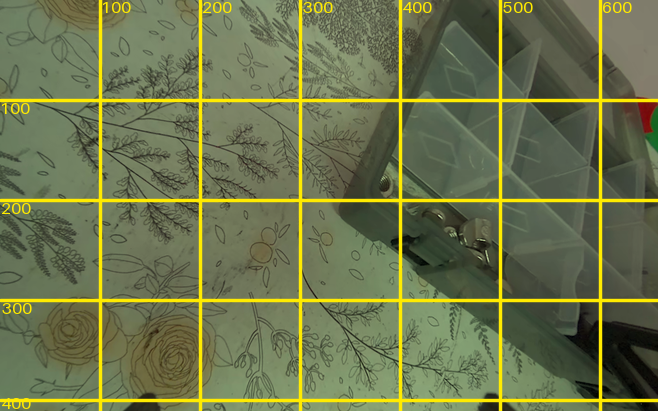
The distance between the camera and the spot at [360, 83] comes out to 24.8 cm.
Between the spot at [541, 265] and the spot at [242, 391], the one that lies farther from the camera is the spot at [541, 265].
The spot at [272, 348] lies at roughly 17.2 cm from the camera.
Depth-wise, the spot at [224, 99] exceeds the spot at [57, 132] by 4.3 cm.
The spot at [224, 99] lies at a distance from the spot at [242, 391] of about 15.2 cm.
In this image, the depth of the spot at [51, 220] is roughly 14.3 cm.
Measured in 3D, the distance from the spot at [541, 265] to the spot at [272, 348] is 19.8 cm.
